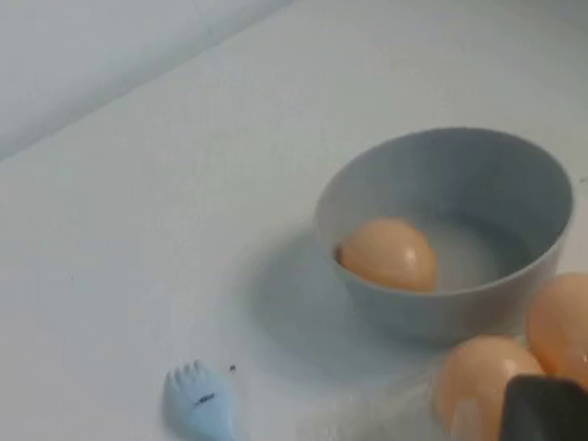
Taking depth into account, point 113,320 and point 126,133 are 19 cm apart.
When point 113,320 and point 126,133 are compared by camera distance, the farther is point 126,133.
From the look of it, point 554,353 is 39 cm from the camera.
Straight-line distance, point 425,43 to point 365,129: 9 cm.
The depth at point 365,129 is 61 cm.
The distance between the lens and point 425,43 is 67 cm.
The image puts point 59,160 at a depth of 68 cm.
